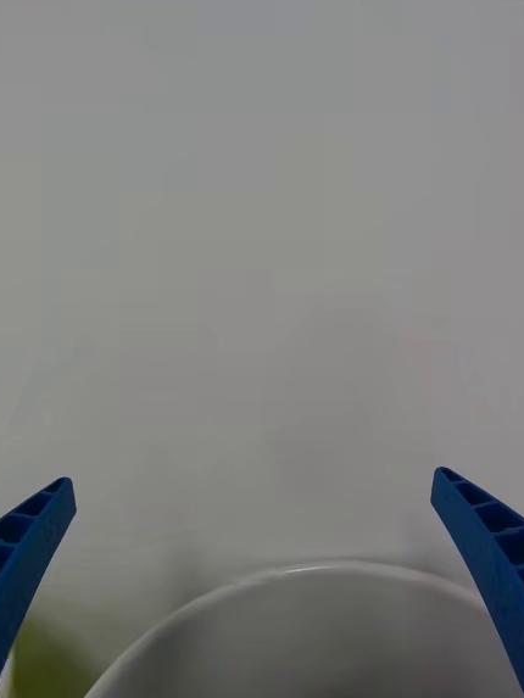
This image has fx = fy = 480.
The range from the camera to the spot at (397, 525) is 228 millimetres.
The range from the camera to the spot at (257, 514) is 235 millimetres.
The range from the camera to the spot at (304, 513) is 232 millimetres.
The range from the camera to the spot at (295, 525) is 233 millimetres.
